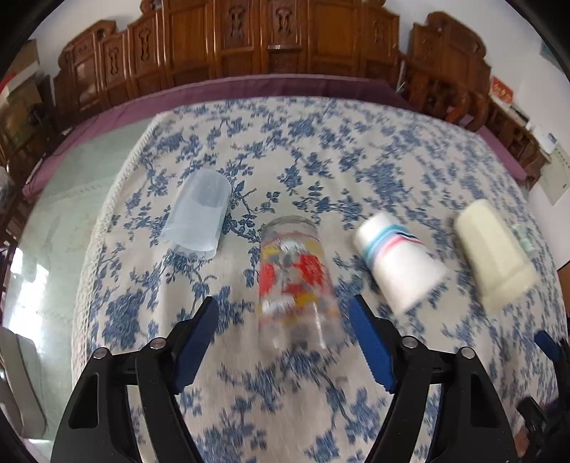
### What distance is the surface at column 392, row 285 from the camera at? Roughly is fine.
approx. 165 mm

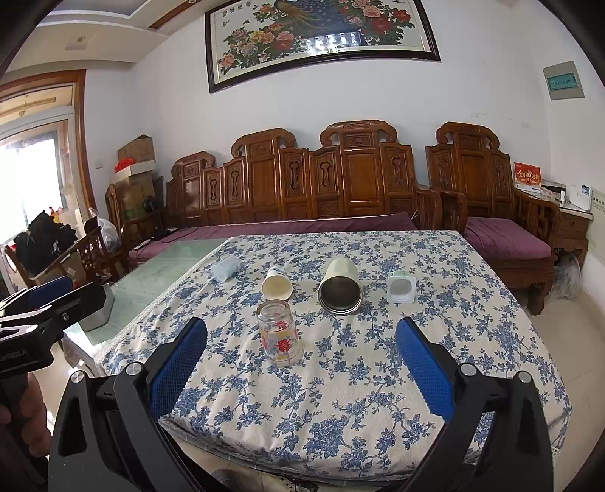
### What distance is the surface at column 316, row 86 from the camera at? Roughly is fine.
approx. 1334 mm

